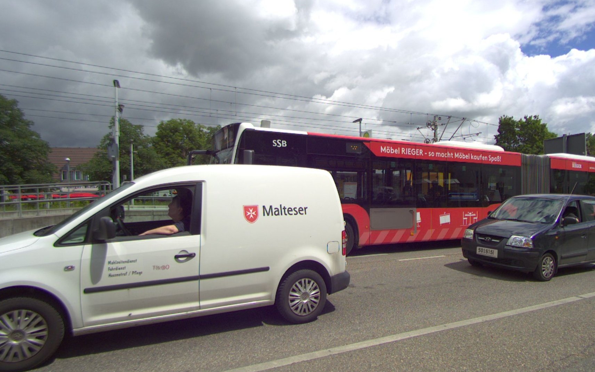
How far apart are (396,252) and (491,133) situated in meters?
54.4

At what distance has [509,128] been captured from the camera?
54.0m

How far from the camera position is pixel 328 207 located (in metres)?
4.27

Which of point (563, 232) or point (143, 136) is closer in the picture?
point (563, 232)

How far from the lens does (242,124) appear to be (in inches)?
280

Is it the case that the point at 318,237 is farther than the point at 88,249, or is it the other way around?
the point at 318,237

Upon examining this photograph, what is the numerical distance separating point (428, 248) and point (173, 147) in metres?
48.9

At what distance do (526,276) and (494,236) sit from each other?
87 cm

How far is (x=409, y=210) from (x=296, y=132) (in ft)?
12.3

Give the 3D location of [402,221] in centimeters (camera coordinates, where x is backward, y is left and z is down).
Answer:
(-892, -272, 89)

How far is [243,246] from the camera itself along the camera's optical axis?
12.0ft

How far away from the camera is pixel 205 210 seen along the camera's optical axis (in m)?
3.54

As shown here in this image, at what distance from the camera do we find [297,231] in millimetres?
3964

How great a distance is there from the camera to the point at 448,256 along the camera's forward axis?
8362 millimetres

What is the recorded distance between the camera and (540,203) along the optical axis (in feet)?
27.8

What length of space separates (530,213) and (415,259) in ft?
9.12

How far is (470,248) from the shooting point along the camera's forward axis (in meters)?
6.92

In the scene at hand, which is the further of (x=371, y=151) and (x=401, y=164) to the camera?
(x=401, y=164)

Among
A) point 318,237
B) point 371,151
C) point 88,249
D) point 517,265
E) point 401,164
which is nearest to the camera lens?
point 88,249

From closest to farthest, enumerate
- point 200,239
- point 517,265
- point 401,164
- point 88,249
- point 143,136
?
point 88,249, point 200,239, point 517,265, point 401,164, point 143,136

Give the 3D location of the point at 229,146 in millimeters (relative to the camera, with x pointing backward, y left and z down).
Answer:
(-6884, 1353, -749)

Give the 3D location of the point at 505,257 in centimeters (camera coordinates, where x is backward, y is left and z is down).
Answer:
(-626, -381, 126)

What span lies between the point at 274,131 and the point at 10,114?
28356 mm
